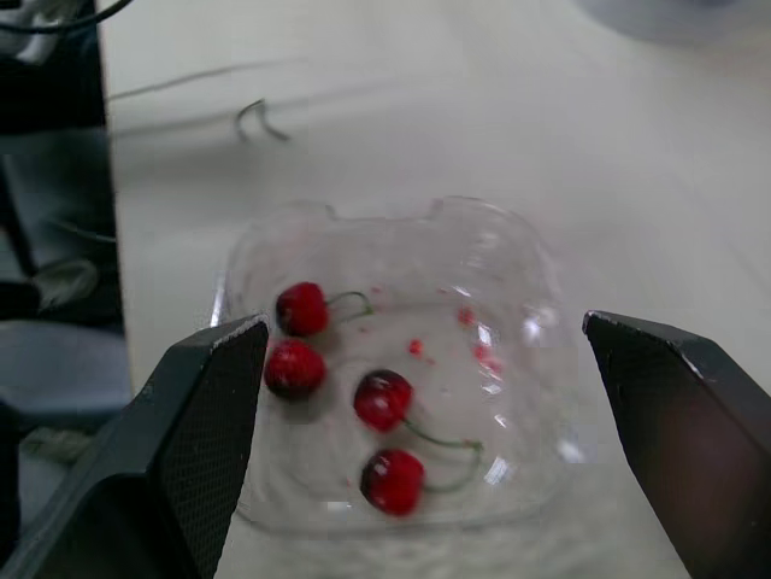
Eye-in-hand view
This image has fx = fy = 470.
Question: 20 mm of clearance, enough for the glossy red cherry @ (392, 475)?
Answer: No

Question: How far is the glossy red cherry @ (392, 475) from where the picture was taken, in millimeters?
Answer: Its depth is about 234 mm.

